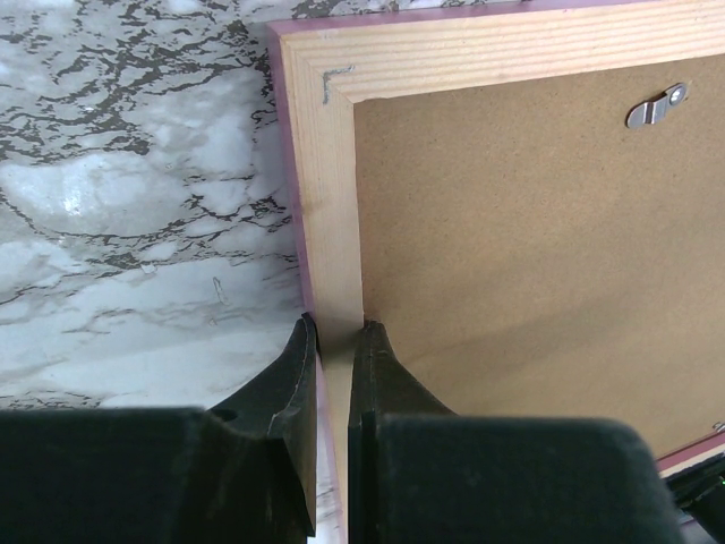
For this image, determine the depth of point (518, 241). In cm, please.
Roughly 15.7 cm from the viewpoint.
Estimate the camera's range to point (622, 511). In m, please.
Point (622, 511) sits about 0.029 m away.
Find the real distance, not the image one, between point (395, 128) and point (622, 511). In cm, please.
10.4 cm
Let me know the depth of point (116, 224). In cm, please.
About 11.5 cm from the camera.
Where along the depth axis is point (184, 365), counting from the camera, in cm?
It's roughly 14.9 cm from the lens.
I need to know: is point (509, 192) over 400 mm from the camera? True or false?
false
